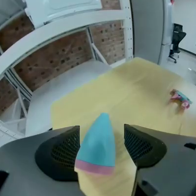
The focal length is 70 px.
### How much distance separates the camera from the bottle @ 97,142?
Approximately 0.147 meters

### what is distance of the spot at pixel 60,126 to the camera
Approximately 0.269 meters

### does the camera sit more than 0.7 meters from the spot at pixel 44,83
(Y/N)
Y

### Which of these is closer to the viewer: the spot at pixel 162,77 or the spot at pixel 108,50?
The spot at pixel 162,77

### How far into the scene is the spot at pixel 138,84, counting from the camera?
Approximately 0.297 meters

### Determine whether the spot at pixel 96,63 or the spot at pixel 83,91 is closer to the camera.
The spot at pixel 83,91

